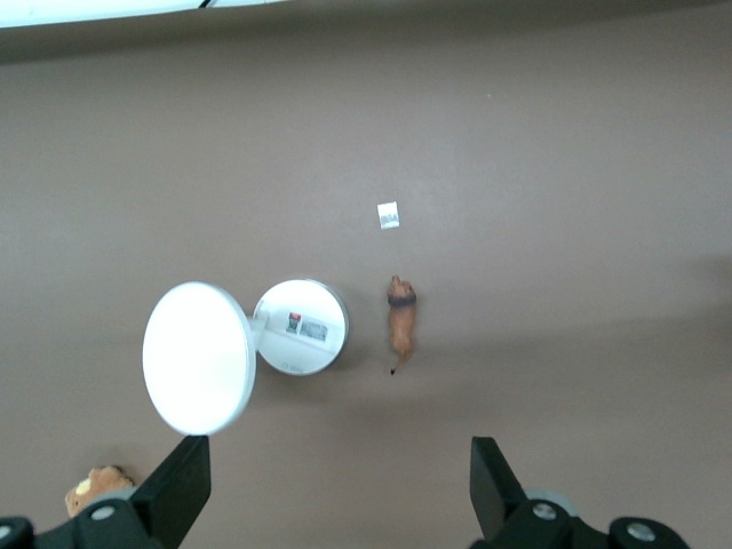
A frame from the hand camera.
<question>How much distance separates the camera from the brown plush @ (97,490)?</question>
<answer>That's 578mm.</answer>
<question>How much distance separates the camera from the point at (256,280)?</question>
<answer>That's 582mm.</answer>
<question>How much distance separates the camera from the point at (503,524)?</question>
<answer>That's 112mm.</answer>
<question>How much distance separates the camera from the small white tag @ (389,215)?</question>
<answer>That's 565mm.</answer>
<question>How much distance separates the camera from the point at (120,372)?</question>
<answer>That's 602mm.</answer>
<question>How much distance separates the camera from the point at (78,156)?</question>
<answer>That's 593mm.</answer>
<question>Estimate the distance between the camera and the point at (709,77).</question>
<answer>528mm.</answer>
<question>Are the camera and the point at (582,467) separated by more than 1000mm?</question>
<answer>no</answer>
